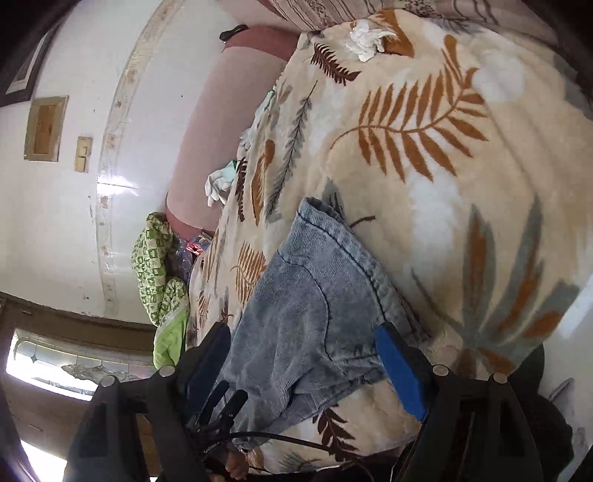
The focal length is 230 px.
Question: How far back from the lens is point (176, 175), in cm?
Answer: 67.3 cm.

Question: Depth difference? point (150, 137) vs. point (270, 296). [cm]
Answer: 43.1 cm.

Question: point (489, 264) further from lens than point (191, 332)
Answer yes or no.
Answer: No.

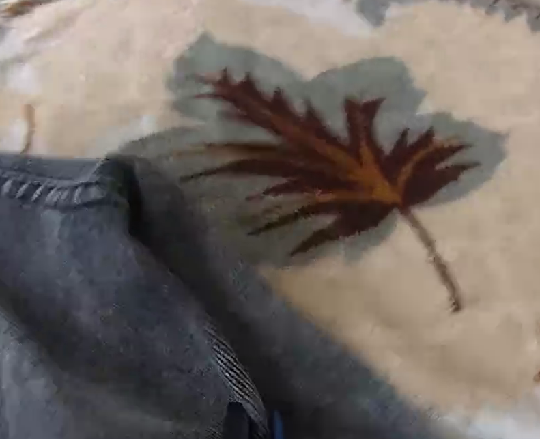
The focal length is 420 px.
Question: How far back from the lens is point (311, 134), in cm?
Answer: 14.7 cm.

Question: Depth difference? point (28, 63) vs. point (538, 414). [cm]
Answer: 6.1 cm.

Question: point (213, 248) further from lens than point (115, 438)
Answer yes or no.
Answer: Yes.

